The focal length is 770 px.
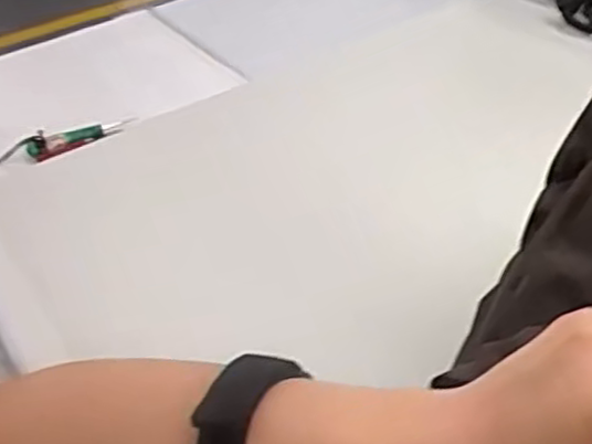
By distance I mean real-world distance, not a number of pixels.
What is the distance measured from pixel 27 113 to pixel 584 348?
1033mm

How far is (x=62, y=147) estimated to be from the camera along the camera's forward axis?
84.2 cm

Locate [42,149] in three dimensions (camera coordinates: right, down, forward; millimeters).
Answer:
(-282, -81, 850)

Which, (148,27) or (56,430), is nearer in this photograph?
(56,430)

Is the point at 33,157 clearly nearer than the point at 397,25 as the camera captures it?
Yes

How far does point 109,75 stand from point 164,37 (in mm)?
96

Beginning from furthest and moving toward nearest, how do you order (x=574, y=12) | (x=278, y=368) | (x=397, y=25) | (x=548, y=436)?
1. (x=397, y=25)
2. (x=574, y=12)
3. (x=278, y=368)
4. (x=548, y=436)

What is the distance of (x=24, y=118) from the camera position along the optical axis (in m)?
1.12

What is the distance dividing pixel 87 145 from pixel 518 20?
56.6cm

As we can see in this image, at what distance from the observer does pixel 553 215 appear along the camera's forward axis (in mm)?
374

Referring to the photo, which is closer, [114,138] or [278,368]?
[278,368]

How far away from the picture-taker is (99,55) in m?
1.08

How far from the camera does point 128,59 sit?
3.538ft

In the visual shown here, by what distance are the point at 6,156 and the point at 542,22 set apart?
663 millimetres

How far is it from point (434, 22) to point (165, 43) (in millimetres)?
374

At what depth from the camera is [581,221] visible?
0.36 metres

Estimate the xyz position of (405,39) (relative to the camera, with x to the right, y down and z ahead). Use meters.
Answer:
(0.149, -0.249, 1.049)

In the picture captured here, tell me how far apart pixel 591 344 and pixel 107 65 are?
38.12 inches

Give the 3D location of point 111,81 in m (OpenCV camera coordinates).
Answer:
(-0.267, -0.203, 1.103)

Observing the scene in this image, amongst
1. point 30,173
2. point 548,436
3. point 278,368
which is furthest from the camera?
point 30,173

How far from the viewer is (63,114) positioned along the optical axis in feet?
3.71

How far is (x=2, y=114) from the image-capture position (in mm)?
1109

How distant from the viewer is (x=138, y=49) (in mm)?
1075
